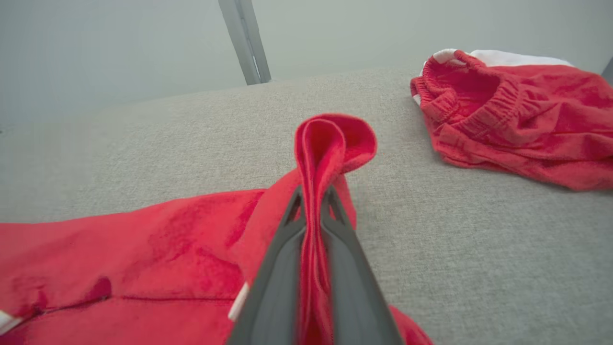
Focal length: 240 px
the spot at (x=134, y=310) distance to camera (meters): 0.13
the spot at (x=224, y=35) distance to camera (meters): 0.59
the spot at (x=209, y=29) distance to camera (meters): 0.58
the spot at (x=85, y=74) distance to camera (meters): 0.65
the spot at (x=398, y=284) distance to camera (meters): 0.13
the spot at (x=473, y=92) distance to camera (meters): 0.20
